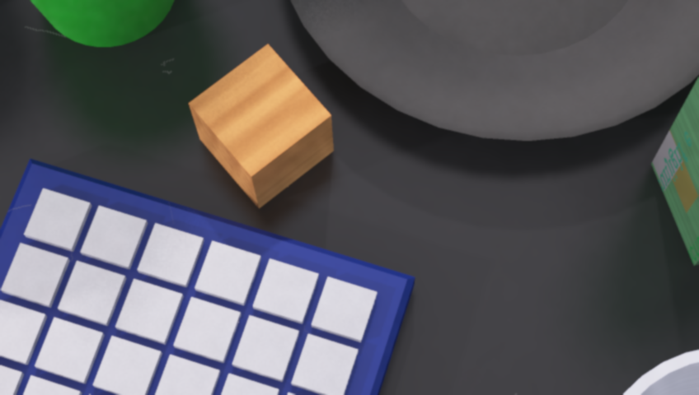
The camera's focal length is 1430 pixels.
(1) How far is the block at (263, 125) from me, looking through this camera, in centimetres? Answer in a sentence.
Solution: That's 44.4 cm.
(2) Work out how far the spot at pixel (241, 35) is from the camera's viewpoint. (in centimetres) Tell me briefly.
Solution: Approximately 48.9 cm.
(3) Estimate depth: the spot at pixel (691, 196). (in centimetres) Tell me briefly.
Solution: Approximately 44.1 cm.
